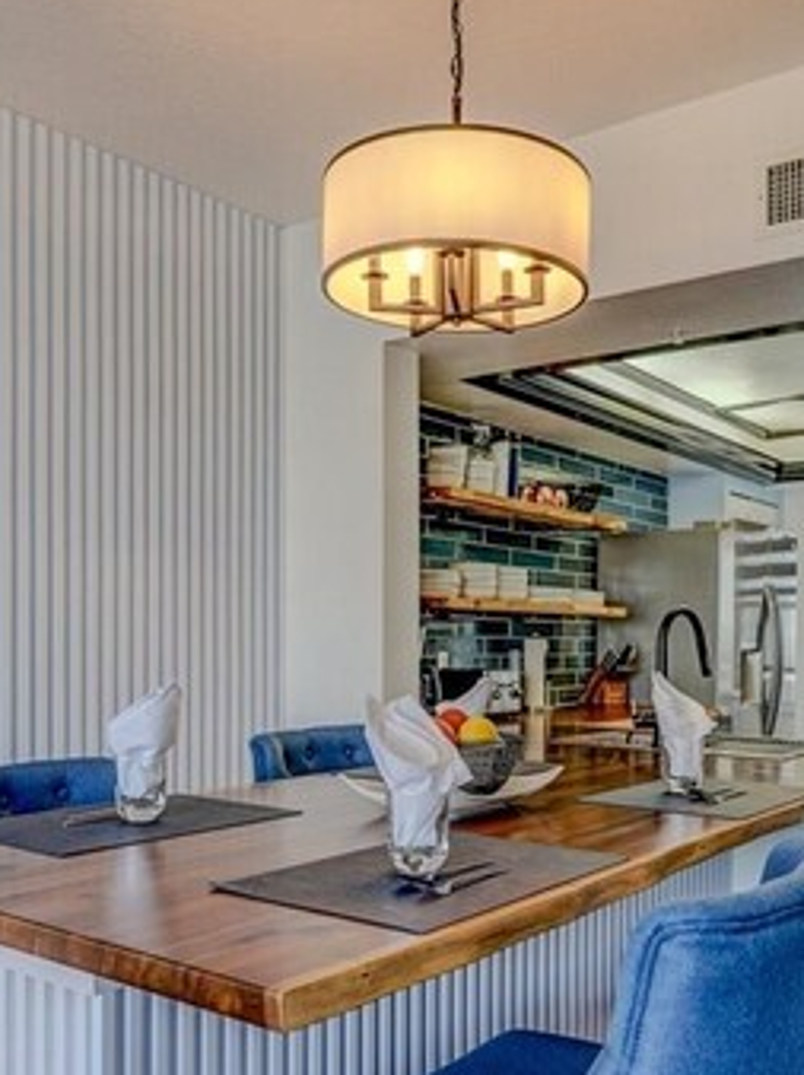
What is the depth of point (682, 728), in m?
2.141
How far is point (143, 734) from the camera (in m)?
1.816
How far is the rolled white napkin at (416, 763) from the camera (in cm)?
140.4
